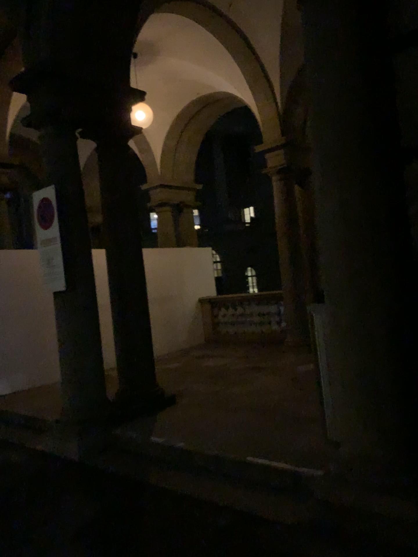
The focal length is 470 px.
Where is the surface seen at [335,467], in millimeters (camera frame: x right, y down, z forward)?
(720, 1106, 2635)

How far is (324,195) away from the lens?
103 inches

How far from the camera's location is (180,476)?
11.7 ft

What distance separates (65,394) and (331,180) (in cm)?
326

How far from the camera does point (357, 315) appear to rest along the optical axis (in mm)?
2557

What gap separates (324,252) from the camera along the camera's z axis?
2.63 meters

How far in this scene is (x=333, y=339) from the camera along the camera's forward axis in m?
2.66

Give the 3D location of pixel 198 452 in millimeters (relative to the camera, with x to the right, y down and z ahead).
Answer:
(-80, 1447, 3738)

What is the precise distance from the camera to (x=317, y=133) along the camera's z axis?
2.68m

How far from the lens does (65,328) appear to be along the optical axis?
451 cm

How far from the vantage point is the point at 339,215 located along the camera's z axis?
101 inches

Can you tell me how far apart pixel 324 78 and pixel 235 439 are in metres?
2.74

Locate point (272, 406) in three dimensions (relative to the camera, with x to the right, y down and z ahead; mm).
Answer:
(617, 1294, 4480)

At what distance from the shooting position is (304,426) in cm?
388
